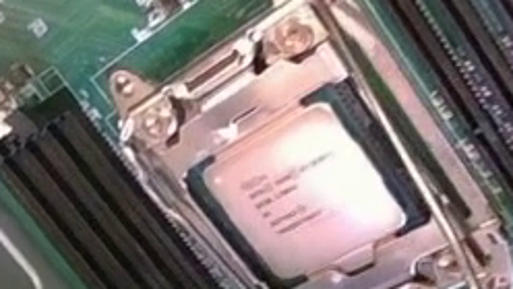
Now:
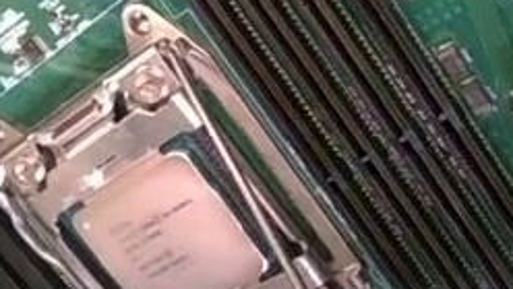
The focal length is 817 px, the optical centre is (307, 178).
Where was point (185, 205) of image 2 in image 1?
[323, 158]
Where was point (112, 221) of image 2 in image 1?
[245, 176]
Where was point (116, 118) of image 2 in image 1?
[257, 70]
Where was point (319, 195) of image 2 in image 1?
[461, 148]
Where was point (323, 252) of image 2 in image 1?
[462, 208]
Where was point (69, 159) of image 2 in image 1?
[204, 112]
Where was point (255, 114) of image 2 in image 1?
[400, 66]
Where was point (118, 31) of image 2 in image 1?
out of view
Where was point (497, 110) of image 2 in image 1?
out of view
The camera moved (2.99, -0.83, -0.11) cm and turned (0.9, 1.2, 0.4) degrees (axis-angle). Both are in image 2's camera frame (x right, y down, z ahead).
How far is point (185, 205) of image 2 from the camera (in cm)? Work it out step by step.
Match in image 1: (323, 158)
Lens distortion: small
Corrected for the turn = (323, 158) rotated by (-0.9, -1.2, -0.4) degrees = (306, 171)
Disparity in x = 306 - 185 = 121 px
Pixels from centre = 306 - 307 = -1 px
Depth = (focal length · move right - pixels from centre · move ahead) / disparity = (817 · 2.99 - (-1) · (-0.11)) / 121 = (2442.83 - 0.11) / 121 = 2442.72 / 121 = 20.2 cm
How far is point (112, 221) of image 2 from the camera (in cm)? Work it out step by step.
Match in image 1: (245, 176)
Lens distortion: small
Corrected for the turn = (245, 176) rotated by (-0.9, -1.2, -0.4) degrees = (228, 189)
Disparity in x = 228 - 112 = 116 px
Pixels from centre = 228 - 307 = -79 px
Depth = (focal length · move right - pixels from centre · move ahead) / disparity = (817 · 2.99 - (-79) · (-0.11)) / 116 = (2442.83 - 8.69) / 116 = 2434.14 / 116 = 21.0 cm
